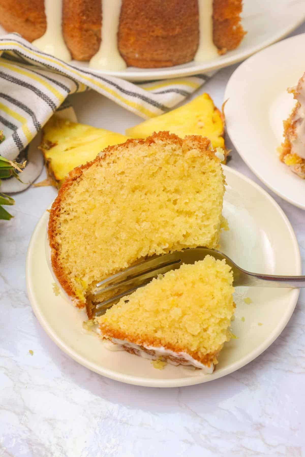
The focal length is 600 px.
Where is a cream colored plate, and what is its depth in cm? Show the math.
Location: (241, 244)
Opposite edges: (53, 340), (298, 255)
Apparent span = sqrt((298 - 53)**2 + (340 - 255)**2) = 259 px
Actual span ~ 15.8 cm
Depth = focal length * actual span / apparent span = 600 * 15.8 / 259 = 36.6 cm
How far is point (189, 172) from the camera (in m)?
0.373
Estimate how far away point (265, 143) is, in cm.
43.8
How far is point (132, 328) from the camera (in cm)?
34.0
